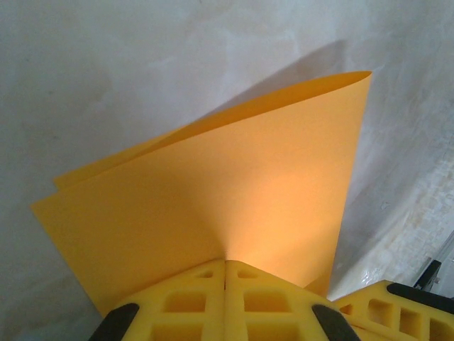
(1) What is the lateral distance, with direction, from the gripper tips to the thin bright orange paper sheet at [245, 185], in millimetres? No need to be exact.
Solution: 6 right
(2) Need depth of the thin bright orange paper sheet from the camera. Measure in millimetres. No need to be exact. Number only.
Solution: 80
